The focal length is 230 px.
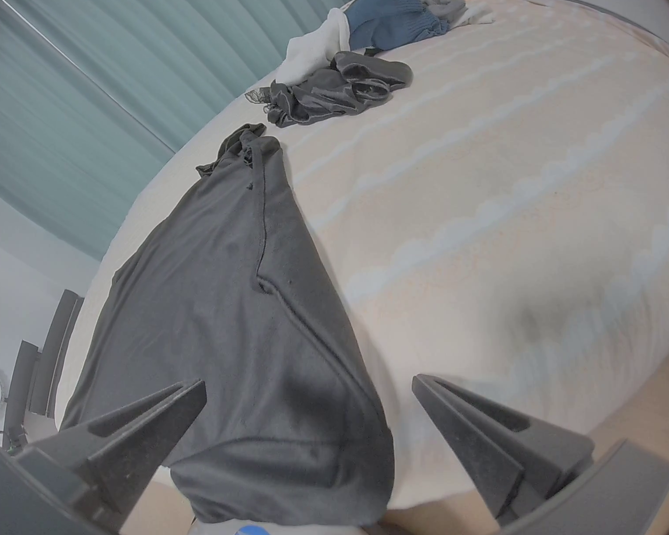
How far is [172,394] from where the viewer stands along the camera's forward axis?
0.208 feet

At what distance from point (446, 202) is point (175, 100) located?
1.756 metres

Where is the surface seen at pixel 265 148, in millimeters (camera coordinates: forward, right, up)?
(248, -81, 145)

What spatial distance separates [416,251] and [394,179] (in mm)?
66

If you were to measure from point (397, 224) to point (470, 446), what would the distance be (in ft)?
0.388

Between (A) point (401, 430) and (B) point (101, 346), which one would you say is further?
(B) point (101, 346)

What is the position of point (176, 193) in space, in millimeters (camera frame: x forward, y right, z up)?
(476, -396, 192)

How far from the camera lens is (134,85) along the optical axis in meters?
0.844

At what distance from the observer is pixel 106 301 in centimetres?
37.2

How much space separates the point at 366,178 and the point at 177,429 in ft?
0.631

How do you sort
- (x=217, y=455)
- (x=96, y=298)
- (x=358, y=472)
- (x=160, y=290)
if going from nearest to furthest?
(x=358, y=472) → (x=217, y=455) → (x=160, y=290) → (x=96, y=298)

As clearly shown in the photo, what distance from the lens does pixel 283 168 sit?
9.15 inches

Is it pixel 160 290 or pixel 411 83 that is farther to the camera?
pixel 160 290

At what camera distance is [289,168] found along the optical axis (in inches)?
9.61

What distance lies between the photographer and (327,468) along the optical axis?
7.9 cm

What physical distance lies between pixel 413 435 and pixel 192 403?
94 mm

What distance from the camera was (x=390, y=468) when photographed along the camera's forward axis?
77 mm

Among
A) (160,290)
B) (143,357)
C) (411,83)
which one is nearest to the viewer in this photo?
(143,357)

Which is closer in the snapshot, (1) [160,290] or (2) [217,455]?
(2) [217,455]

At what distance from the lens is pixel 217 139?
543mm

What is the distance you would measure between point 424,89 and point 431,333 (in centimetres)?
25.6

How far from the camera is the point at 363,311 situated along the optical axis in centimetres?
12.3

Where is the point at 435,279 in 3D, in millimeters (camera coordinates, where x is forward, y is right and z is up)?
(114, 52, -6)
